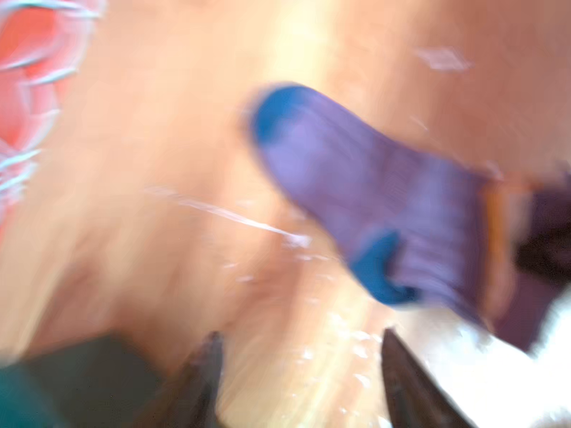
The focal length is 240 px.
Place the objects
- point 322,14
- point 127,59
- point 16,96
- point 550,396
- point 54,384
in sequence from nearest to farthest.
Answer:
point 550,396
point 54,384
point 322,14
point 127,59
point 16,96

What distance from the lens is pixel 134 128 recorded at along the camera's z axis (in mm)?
273

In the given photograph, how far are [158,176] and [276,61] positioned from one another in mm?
161

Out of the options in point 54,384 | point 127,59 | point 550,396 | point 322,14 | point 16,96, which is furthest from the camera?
point 16,96

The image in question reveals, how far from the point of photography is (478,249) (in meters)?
0.15

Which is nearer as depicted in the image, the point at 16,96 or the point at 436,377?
the point at 436,377

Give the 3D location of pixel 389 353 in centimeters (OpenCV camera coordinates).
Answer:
(3.7, 4.5, 8.3)

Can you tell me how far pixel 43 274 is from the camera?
0.979ft

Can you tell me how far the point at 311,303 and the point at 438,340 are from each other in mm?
92

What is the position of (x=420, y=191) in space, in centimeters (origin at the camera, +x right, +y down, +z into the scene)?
(9.8, -1.5, 16.8)

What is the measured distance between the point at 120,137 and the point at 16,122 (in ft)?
0.55

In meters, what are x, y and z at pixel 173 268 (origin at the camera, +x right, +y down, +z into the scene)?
(-0.107, 0.049, 0.240)

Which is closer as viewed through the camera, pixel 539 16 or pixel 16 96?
pixel 539 16

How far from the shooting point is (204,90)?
0.25m

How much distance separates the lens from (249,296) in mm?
212

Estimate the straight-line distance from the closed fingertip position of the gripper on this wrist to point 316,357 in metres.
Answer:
0.11

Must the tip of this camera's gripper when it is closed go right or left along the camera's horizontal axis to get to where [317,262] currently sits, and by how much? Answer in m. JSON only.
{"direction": "right", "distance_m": 0.022}

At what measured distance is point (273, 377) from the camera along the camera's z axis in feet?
0.66

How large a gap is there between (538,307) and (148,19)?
430mm

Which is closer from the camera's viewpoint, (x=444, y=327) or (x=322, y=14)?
(x=444, y=327)

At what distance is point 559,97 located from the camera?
0.15 meters

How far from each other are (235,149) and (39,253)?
0.28m

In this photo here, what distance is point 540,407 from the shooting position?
0.470 ft

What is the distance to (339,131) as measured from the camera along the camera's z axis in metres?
0.19

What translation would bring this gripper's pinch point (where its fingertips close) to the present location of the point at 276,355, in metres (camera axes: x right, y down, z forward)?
(-0.011, 0.060, 0.105)

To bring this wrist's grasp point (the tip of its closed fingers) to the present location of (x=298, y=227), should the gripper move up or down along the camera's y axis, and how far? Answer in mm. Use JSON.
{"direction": "up", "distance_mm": 38}

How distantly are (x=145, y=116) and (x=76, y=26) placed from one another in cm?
19.4
